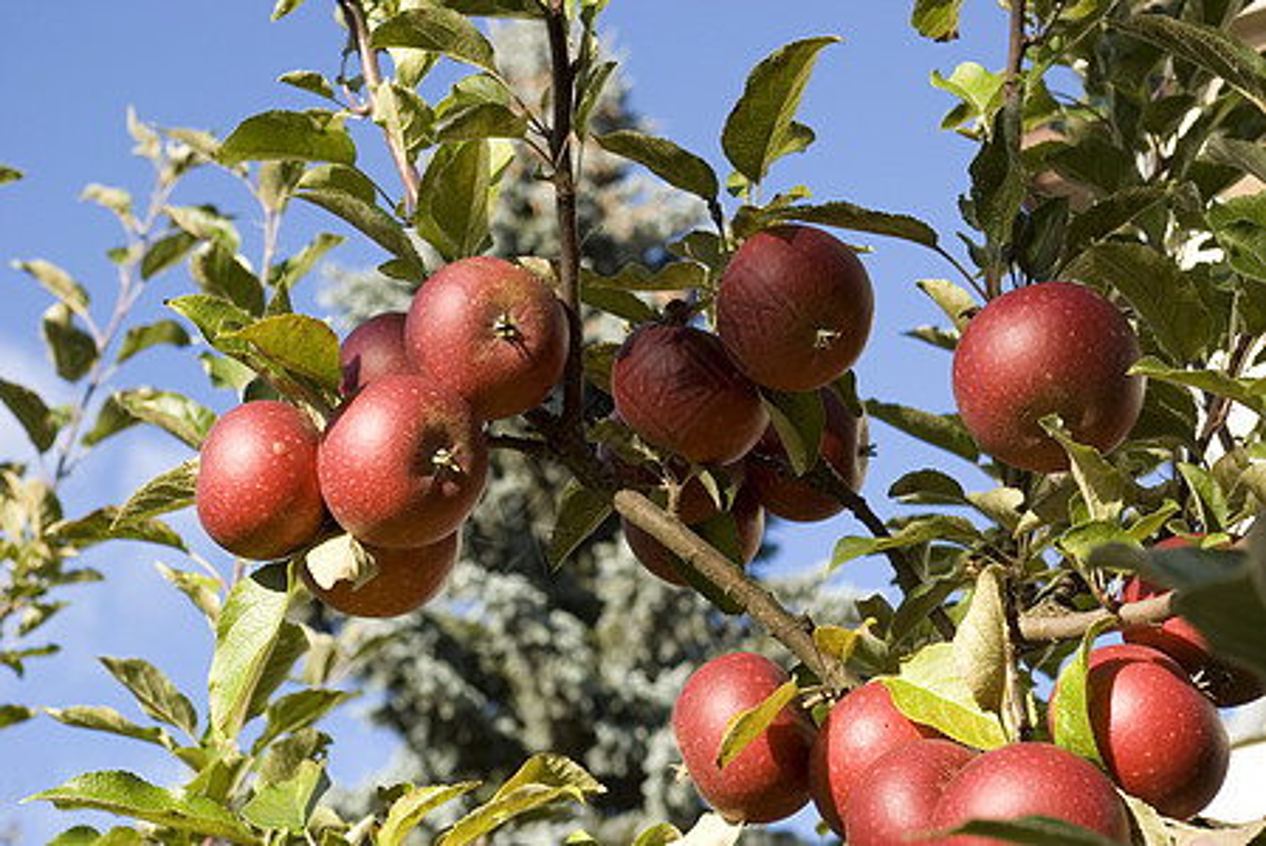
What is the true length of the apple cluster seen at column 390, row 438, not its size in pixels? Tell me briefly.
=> Looks like 15.6 cm.
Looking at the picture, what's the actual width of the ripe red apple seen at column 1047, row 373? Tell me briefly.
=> 7.3 cm
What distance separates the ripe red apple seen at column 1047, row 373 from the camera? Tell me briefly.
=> About 81.2 cm.
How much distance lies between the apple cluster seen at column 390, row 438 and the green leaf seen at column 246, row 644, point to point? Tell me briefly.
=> Roughly 10.9 cm.
